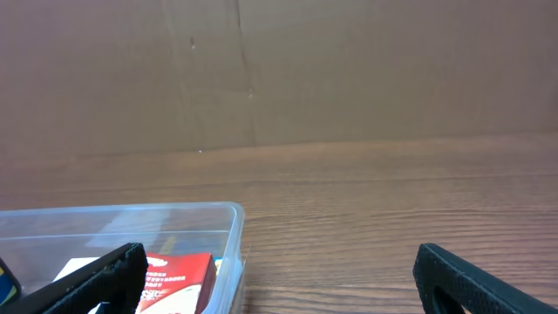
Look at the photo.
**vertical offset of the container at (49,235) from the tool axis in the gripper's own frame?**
down: 5.4 in

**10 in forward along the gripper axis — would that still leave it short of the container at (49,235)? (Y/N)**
N

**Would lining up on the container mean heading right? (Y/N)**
N

